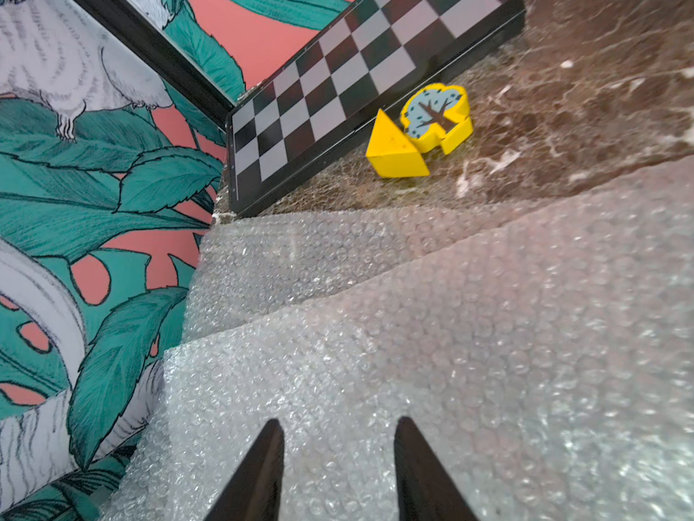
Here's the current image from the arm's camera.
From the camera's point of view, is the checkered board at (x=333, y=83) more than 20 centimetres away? yes
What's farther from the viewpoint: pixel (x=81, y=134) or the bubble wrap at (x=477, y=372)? pixel (x=81, y=134)
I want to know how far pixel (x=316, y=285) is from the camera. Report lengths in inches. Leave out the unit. 9.7
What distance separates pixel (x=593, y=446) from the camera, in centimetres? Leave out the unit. 14.2
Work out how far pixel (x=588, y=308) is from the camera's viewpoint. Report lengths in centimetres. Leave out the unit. 16.0
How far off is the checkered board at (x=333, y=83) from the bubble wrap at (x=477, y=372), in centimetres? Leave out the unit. 25.9
